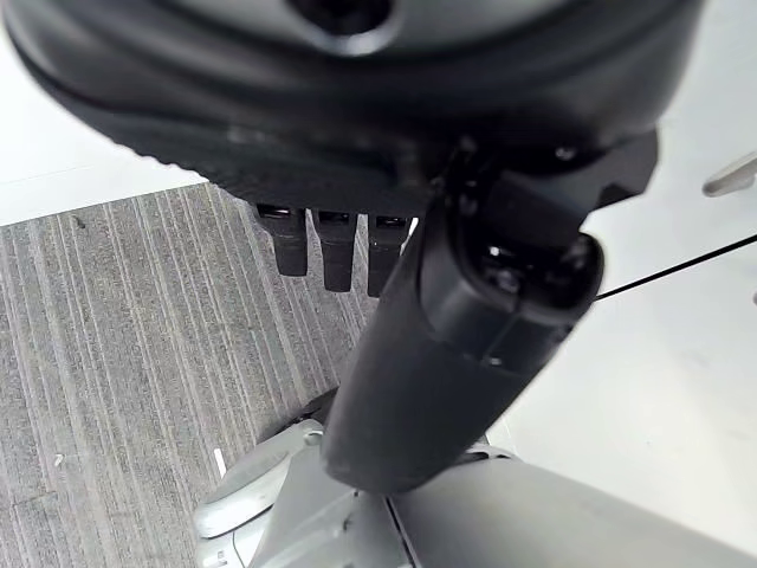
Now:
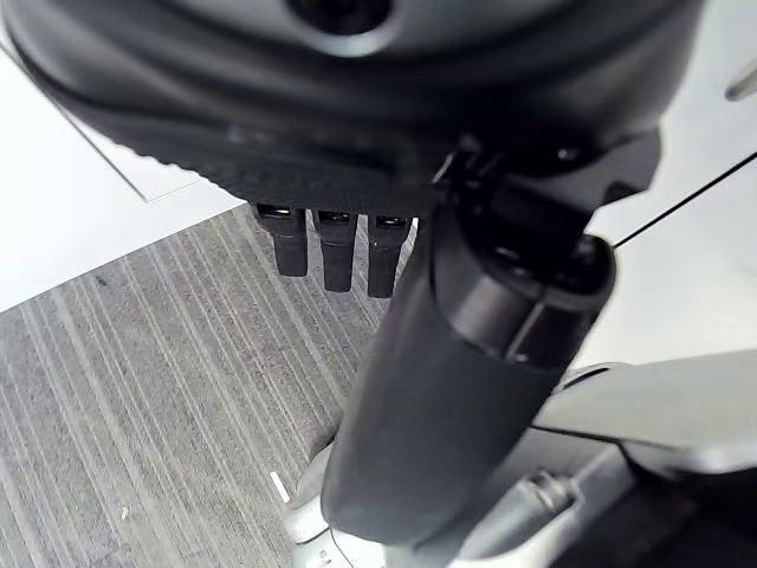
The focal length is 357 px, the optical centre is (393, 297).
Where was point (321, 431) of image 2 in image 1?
[274, 417]
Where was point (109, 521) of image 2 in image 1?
[41, 464]
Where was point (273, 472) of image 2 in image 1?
[217, 449]
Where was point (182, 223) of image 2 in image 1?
[174, 183]
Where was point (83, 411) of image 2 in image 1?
[36, 350]
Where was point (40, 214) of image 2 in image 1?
[31, 144]
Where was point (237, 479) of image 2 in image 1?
[179, 449]
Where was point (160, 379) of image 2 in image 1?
[121, 334]
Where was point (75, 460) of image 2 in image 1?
[18, 398]
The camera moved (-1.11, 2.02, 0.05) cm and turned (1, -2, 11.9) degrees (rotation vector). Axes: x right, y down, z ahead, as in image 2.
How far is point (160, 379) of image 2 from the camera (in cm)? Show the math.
Same point in image 1: (121, 334)
Lens distortion: small
Without the rotation = (121, 334) rotated by (-1, 2, -11.9) degrees = (153, 392)
Parallax in y = 392 - 379 = 13 px
Pixels from centre = 392 - 297 = 95 px
Depth = (focal length * move down - pixels from centre * move ahead) / parallax = (357 * 2.02 - 95 * 0.05) / 13 = (721.14 - 4.75) / 13 = 716.39 / 13 = 55.1 cm
